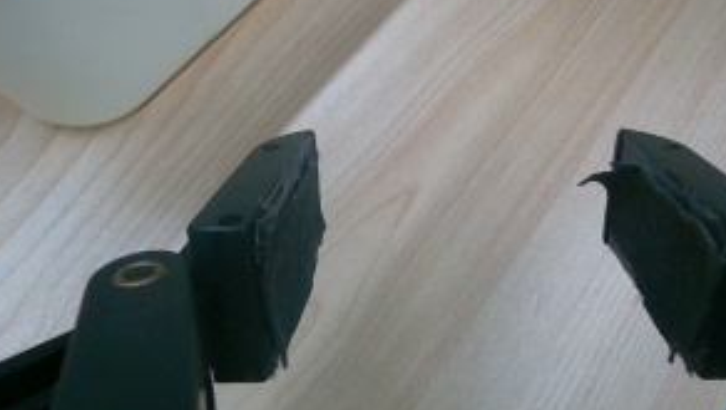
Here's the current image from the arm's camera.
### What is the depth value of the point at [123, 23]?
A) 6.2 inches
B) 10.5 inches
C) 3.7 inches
A

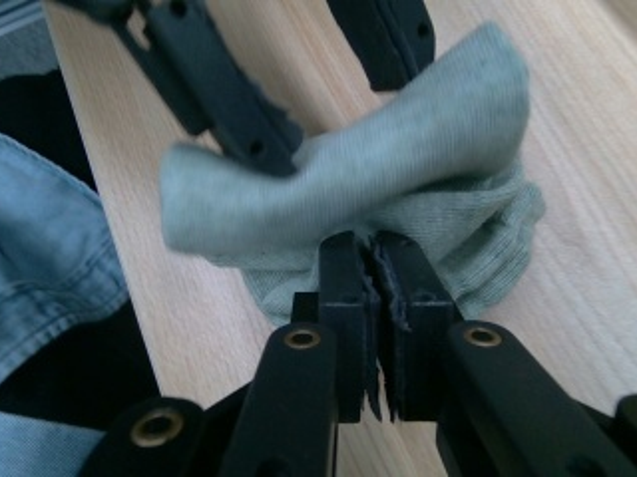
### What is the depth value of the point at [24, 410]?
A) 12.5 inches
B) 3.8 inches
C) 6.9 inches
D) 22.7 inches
C

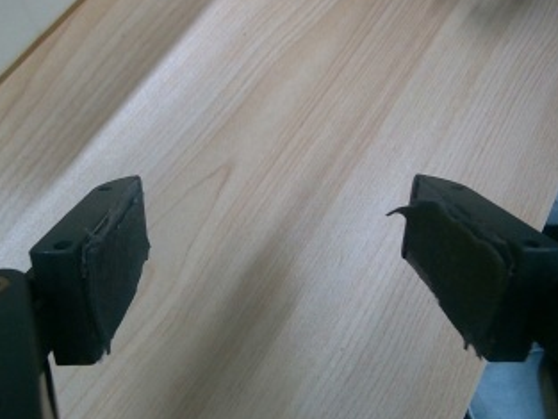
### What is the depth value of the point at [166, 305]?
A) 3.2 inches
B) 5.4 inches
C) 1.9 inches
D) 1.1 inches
B

